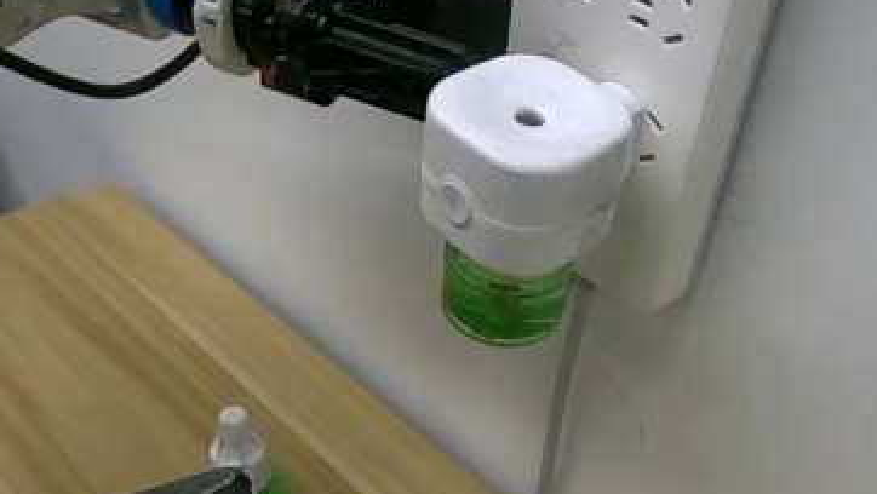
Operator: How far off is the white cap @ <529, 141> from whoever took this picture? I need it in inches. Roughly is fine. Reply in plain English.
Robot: The white cap @ <529, 141> appears at a camera distance of 10 inches.
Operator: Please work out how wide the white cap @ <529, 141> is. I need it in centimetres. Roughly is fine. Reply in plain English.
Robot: The real width of the white cap @ <529, 141> is roughly 6 centimetres.
